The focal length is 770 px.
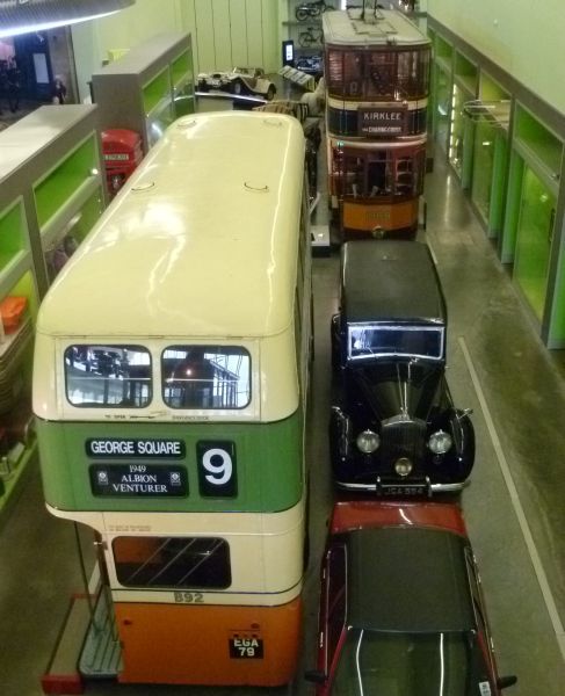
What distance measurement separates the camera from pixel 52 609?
24.1 feet

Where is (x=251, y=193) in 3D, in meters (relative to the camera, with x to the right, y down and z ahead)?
(-0.28, -1.40, 6.97)

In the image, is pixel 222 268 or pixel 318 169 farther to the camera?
pixel 318 169

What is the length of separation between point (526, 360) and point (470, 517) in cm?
377

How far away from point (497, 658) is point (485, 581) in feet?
3.06

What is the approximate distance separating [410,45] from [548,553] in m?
10.2

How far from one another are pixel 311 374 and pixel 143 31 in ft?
72.9

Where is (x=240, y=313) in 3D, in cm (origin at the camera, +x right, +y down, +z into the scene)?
(-27, -22, 505)

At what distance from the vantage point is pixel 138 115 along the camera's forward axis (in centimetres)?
1459

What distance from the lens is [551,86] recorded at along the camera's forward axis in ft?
37.0

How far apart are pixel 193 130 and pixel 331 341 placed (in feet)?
13.4

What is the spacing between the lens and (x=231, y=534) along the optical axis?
18.3 ft

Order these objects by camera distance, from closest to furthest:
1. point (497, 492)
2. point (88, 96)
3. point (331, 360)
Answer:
point (497, 492) < point (331, 360) < point (88, 96)

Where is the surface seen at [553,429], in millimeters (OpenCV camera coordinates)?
(3437, 1036, 9766)

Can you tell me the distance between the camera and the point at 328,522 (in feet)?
23.9

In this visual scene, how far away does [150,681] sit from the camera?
634cm

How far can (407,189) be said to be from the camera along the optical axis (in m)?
15.4

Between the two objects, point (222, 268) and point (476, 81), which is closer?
point (222, 268)

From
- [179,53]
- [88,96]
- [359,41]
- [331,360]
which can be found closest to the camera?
[331,360]

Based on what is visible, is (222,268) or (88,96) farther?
(88,96)

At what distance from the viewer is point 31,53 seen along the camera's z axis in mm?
23438

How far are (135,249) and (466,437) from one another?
443 centimetres

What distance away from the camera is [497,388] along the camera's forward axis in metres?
10.7
